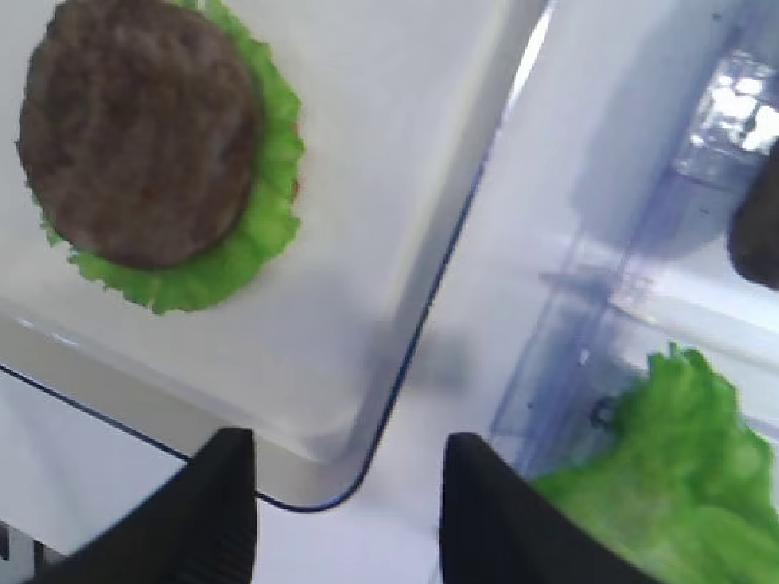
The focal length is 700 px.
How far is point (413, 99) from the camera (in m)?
0.246
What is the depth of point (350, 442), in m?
0.280
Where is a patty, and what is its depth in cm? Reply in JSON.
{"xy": [142, 111], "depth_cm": 23.6}
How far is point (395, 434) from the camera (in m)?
0.275
